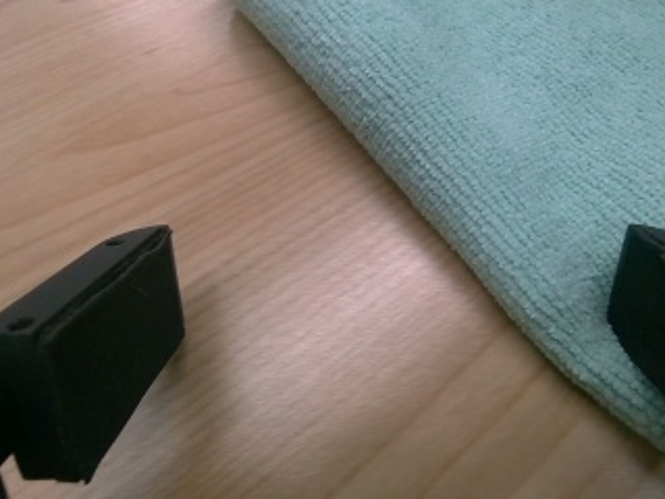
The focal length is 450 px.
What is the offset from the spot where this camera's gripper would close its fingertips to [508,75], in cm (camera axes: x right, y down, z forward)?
(2.6, -4.6, 0.1)

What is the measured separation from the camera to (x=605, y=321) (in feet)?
0.278

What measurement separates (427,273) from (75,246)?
0.083m

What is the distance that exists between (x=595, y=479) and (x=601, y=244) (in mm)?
47

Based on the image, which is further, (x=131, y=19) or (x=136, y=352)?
(x=131, y=19)

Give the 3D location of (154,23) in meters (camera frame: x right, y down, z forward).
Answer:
(-0.054, -0.069, 0.141)

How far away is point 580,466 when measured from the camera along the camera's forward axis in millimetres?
85

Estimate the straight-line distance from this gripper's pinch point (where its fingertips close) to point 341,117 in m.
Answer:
0.039

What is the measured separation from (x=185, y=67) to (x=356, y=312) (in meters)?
0.088

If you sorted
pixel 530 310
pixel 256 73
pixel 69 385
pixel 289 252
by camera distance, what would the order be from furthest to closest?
pixel 256 73, pixel 289 252, pixel 530 310, pixel 69 385

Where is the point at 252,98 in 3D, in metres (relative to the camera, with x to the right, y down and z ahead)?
(-0.022, -0.042, 0.127)

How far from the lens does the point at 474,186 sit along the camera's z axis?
0.311 feet

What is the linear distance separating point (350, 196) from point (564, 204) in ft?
0.162

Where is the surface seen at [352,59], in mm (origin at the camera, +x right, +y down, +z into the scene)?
(5, -44, 104)

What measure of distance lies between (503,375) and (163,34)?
134 mm

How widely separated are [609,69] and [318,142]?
8.0 cm

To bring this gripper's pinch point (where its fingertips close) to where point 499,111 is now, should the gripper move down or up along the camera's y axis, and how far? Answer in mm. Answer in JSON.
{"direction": "up", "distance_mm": 35}

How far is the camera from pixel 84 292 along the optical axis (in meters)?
0.065

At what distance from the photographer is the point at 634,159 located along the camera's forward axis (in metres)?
0.100

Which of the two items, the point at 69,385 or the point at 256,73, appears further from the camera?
the point at 256,73

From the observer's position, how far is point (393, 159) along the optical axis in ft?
0.328

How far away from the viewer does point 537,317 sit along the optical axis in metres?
0.085

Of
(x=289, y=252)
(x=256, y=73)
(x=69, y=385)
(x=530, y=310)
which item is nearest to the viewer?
(x=69, y=385)

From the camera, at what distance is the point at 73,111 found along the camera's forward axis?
0.422 feet

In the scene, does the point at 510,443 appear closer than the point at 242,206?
Yes

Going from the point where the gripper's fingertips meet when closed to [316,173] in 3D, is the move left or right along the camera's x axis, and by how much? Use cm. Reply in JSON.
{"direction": "left", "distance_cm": 2.2}

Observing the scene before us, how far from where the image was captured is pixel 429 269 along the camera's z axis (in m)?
0.103
